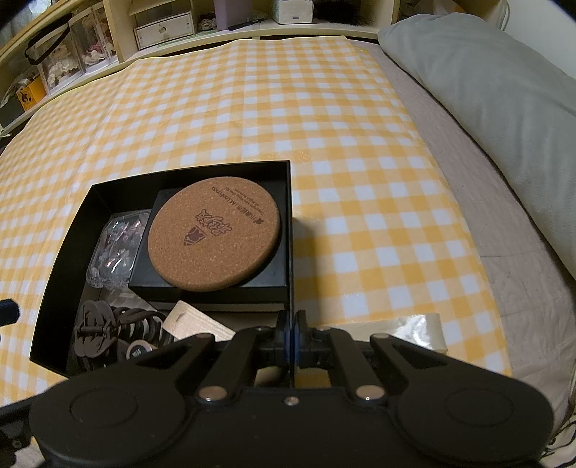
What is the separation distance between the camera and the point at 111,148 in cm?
31.9

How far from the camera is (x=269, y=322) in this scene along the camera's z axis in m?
0.19

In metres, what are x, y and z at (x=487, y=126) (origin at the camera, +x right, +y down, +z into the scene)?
(0.272, -0.172, 0.273)

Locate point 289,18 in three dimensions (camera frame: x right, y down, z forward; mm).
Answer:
(-11, -583, 490)

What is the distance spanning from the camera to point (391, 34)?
1.334 ft

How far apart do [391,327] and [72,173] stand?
0.47 meters

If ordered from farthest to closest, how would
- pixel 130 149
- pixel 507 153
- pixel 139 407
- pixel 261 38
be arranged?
pixel 261 38 > pixel 130 149 > pixel 507 153 > pixel 139 407

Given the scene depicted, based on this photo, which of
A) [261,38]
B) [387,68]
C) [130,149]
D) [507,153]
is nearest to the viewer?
[507,153]

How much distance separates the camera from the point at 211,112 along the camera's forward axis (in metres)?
0.34

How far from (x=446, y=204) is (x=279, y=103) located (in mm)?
259

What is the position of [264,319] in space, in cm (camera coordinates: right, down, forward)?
(-2.2, 5.3, 19.4)

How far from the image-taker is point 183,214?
181mm

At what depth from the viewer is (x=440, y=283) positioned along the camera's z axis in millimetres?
208

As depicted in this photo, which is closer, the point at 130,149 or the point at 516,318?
the point at 516,318

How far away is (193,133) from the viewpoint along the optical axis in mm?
318

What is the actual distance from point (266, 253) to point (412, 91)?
421mm

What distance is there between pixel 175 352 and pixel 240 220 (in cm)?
11.7

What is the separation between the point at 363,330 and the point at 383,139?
0.24 metres

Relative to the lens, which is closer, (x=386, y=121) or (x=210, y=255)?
(x=210, y=255)

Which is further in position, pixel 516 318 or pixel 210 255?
pixel 516 318

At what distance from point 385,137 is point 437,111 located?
0.520 ft

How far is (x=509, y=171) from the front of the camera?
0.26 m

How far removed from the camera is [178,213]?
0.18 metres
